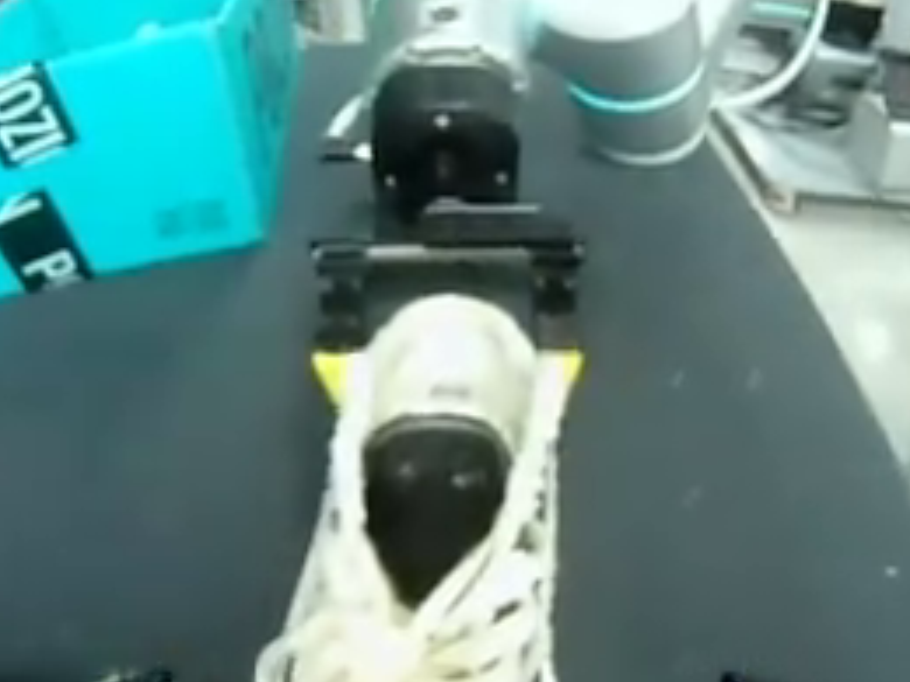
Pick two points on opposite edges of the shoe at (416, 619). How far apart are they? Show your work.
Real size ~ 7.6 cm
Edge pixels: (289, 618), (552, 622)
Apparent size = sqrt((552 - 289)**2 + (622 - 618)**2) = 263 px
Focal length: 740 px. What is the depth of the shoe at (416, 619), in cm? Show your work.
Depth = focal length * real size / apparent size = 740 * 7.6 / 263 = 21.4 cm
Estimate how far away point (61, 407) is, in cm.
38.2
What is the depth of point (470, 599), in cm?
19.9
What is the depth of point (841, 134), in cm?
187.6
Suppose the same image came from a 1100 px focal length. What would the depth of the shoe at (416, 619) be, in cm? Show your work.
Depth = focal length * real size / apparent size = 1100 * 7.6 / 263 = 31.8 cm
